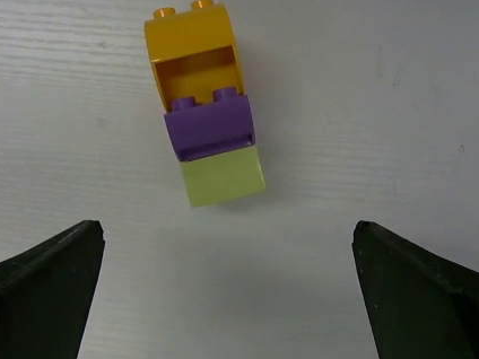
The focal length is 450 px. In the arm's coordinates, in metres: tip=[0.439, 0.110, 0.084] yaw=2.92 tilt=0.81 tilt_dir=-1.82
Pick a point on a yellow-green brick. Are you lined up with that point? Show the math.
Yellow-green brick: pixel (231, 175)
Going straight down, the gripper lands at: (224, 203)
Gap right in the image ~ 0.002 m
Gap up in the image ~ 0.017 m
Image right, in the arm's axes = (cos(yaw), sin(yaw)) = (cos(2.92), sin(2.92)) = (-0.976, 0.220)
Image up, in the arm's axes = (-sin(yaw), cos(yaw)) = (-0.220, -0.976)
Move = gap right * image right + gap up * image up = 0.002 * (-0.976, 0.220) + 0.017 * (-0.220, -0.976) = (-0.006, -0.016) m
Goal = tip + move = (0.439, 0.110) + (-0.006, -0.016) = (0.433, 0.094) m
Length of the move = sqrt((-0.006)**2 + (-0.016)**2) = 0.017 m
Lined up (within 0.02 m)? 0.017 < 0.02, so yes
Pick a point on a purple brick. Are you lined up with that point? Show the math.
Purple brick: pixel (215, 128)
Going straight down, the gripper lands at: (224, 203)
Gap right in the image ~ -0.003 m
Gap up in the image ~ 0.035 m
Image right, in the arm's axes = (cos(yaw), sin(yaw)) = (cos(2.92), sin(2.92)) = (-0.976, 0.220)
Image up, in the arm's axes = (-sin(yaw), cos(yaw)) = (-0.220, -0.976)
Move = gap right * image right + gap up * image up = -0.003 * (-0.976, 0.220) + 0.035 * (-0.220, -0.976) = (-0.005, -0.035) m
Goal = tip + move = (0.439, 0.110) + (-0.005, -0.035) = (0.434, 0.075) m
Length of the move = sqrt((-0.005)**2 + (-0.035)**2) = 0.035 m
Lined up (within 0.02 m)? 0.035 >= 0.02, so no
